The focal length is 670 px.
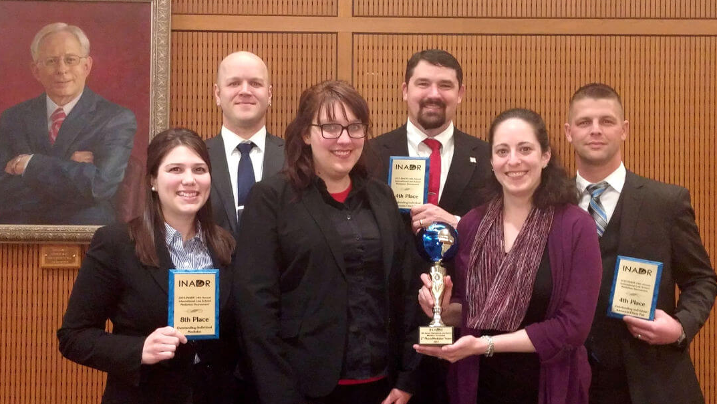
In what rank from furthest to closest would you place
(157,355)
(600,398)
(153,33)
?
1. (153,33)
2. (600,398)
3. (157,355)

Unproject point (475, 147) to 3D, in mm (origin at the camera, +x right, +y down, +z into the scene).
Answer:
(581, -271, 3327)

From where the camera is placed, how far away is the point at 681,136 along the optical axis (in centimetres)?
408

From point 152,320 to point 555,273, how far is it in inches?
55.8

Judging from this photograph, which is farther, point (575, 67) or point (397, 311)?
point (575, 67)

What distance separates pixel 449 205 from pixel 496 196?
560 mm

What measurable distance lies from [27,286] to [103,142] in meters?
0.97

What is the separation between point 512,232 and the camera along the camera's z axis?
2521 millimetres

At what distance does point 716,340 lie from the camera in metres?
4.09

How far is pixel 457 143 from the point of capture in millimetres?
3329

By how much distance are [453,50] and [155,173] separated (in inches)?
86.8

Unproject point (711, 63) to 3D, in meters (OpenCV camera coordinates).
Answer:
(2.14, -0.84, 4.07)

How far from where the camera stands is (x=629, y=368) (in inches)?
110

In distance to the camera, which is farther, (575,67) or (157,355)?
(575,67)

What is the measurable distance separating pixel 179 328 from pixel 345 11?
2.41 metres

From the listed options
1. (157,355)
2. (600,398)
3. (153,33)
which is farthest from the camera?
(153,33)

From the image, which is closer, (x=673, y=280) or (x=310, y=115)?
(x=310, y=115)

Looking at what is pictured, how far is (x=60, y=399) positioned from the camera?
3.93 m

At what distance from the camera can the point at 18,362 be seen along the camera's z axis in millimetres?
3912

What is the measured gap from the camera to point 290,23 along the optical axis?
396 cm

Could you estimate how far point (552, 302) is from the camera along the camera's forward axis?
7.78ft

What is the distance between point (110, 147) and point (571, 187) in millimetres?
2616

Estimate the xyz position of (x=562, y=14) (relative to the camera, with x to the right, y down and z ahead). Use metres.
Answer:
(1.23, -1.13, 4.03)
